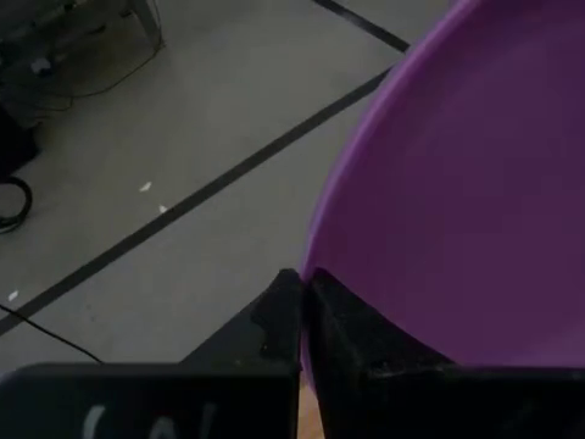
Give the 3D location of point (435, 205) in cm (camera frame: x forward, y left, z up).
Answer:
(12.9, -4.6, 0.4)

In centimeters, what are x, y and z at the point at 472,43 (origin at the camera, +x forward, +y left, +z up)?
(10.6, -4.7, 4.6)

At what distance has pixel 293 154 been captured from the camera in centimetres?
179.5

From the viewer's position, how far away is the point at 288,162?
5.810 ft

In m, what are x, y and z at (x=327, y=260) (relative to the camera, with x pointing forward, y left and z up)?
(0.113, -0.010, -0.012)

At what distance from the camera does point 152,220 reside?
1699 millimetres

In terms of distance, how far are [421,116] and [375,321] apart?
64 mm

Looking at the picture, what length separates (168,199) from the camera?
1.750 m

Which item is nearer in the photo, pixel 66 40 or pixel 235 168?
pixel 235 168

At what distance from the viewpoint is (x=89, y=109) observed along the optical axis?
2168 millimetres

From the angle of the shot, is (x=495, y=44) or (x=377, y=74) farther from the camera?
(x=377, y=74)

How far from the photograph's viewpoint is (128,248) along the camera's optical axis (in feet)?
5.387

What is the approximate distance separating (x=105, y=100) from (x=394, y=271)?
7.985 feet

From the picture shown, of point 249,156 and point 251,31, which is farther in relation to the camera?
point 251,31

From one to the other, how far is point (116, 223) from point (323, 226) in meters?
1.797

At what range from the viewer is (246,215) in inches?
64.84

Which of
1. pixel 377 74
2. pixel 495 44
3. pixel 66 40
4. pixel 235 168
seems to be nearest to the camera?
pixel 495 44

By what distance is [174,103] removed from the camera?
82.54 inches

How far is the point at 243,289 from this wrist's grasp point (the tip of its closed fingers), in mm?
1390

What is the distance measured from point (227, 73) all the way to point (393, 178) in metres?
2.232

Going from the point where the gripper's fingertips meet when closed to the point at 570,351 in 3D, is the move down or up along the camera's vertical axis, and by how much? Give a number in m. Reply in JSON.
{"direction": "down", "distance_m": 0.032}

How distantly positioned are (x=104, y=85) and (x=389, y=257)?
8.371 feet

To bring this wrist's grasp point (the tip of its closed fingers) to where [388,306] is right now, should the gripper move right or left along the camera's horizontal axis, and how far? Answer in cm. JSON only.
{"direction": "right", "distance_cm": 2.8}

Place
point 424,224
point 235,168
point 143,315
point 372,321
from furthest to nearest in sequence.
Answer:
point 235,168 → point 143,315 → point 424,224 → point 372,321

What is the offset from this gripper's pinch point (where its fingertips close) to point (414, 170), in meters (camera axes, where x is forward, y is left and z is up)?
(0.011, -0.032, 0.035)

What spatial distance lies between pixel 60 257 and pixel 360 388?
6.246 feet

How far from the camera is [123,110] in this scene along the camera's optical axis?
2.123 meters
